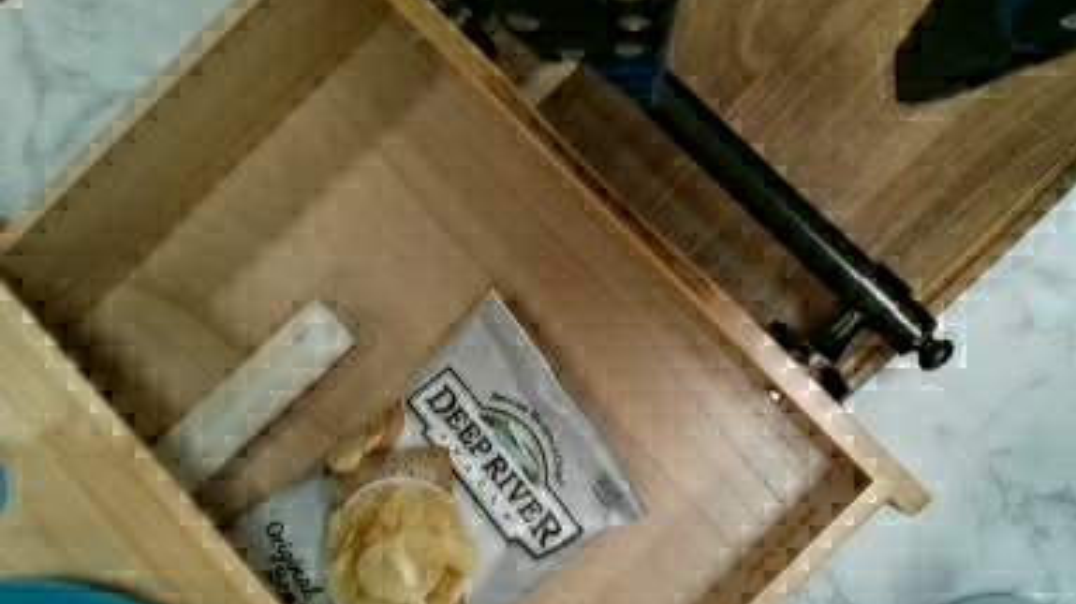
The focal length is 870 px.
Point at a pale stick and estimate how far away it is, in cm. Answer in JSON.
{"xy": [254, 394], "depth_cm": 41.5}
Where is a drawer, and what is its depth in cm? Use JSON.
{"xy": [422, 184], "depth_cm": 45.3}
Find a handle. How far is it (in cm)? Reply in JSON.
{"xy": [785, 226], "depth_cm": 37.8}
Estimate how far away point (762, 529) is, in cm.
42.0
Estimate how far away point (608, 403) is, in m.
0.434
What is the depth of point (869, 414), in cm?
44.6
